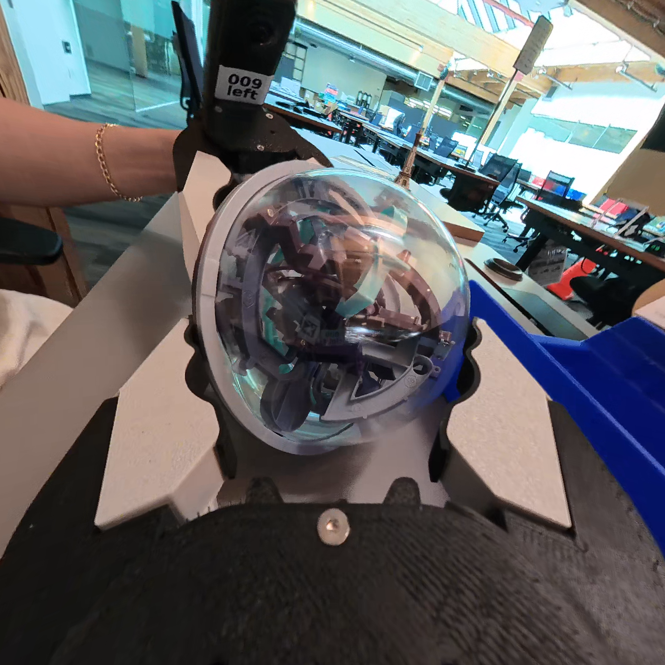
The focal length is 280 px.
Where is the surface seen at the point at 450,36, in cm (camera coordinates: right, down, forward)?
(211.1, -529.8, 499.5)

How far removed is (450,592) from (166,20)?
6.884 metres

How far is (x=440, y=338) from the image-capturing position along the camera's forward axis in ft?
0.409

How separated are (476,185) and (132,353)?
3.929 metres

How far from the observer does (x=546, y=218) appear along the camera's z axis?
1835mm

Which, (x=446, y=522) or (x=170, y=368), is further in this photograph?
(x=170, y=368)

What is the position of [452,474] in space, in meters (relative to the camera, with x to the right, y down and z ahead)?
(0.029, 0.035, 0.068)

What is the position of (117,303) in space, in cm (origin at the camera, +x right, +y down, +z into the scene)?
(-18.3, -2.4, 23.9)

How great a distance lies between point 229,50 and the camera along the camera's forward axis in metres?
0.178

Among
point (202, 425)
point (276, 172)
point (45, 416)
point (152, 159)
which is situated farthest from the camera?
point (152, 159)

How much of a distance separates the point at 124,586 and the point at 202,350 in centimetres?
8.0

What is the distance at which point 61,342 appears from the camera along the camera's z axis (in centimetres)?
19.7

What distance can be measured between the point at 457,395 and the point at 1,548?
0.936 feet

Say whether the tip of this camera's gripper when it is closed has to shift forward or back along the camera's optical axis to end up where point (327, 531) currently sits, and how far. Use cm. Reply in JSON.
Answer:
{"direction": "back", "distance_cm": 10.0}

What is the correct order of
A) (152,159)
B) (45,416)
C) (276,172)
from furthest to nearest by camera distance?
1. (152,159)
2. (45,416)
3. (276,172)

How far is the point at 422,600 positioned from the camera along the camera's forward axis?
4.2 centimetres

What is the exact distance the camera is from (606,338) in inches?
12.13

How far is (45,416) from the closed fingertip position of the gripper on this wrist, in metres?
0.175

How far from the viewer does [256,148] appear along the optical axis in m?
0.209

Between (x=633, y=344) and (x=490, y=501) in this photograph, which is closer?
(x=490, y=501)

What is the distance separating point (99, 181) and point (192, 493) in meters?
0.352

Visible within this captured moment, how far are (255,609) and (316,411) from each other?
83mm

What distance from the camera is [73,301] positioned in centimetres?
76.6

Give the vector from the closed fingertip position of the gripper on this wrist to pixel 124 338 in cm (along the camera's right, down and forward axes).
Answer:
(-16.0, 1.9, 6.2)

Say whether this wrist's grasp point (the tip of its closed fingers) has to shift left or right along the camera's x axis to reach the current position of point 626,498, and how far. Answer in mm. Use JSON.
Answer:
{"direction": "right", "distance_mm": 61}

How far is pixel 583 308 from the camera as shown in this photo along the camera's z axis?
9.527 ft
